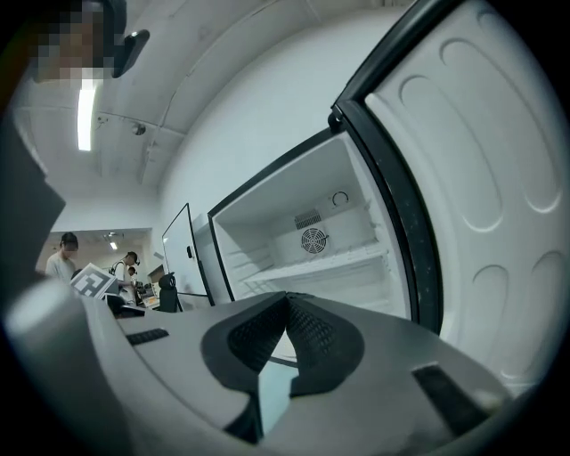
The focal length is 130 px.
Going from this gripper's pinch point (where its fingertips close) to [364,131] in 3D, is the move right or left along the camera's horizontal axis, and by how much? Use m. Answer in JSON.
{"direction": "right", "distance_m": 0.090}

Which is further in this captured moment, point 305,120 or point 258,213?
point 305,120

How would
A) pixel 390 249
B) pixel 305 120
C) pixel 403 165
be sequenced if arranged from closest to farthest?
pixel 403 165, pixel 390 249, pixel 305 120

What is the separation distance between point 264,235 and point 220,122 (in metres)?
1.353

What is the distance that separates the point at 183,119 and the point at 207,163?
1103 mm

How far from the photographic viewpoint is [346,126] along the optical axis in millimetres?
152

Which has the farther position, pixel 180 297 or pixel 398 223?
pixel 180 297

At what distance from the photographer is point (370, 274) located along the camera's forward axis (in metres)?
0.333

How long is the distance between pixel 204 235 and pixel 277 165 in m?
1.563

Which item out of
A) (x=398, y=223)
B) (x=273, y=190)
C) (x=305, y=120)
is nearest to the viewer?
(x=398, y=223)

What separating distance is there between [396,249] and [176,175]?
246.4cm

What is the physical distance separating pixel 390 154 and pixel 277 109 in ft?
3.280

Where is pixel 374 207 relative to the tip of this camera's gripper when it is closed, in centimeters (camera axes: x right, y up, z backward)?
(13.9, 8.1, -7.3)

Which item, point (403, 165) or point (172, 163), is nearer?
point (403, 165)

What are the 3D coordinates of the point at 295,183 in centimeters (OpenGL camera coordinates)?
(1.9, 9.4, -28.2)

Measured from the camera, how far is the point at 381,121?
9.4 cm

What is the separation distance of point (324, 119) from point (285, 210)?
0.608 m

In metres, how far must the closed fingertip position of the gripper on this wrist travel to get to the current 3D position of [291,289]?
0.400

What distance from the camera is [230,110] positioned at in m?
1.002

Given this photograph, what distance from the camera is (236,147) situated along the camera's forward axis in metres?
0.945

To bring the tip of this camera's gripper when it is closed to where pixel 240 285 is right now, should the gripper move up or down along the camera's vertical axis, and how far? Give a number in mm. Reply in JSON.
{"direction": "down", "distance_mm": 110}

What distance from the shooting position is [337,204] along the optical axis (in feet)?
1.229

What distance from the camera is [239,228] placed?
40.3 centimetres

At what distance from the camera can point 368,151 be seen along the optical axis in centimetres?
12.6

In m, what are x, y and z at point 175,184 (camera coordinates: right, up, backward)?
(-1.696, 0.638, -1.663)

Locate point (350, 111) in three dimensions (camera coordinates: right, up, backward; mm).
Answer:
(73, 131, -117)

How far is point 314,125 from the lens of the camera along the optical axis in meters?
0.645
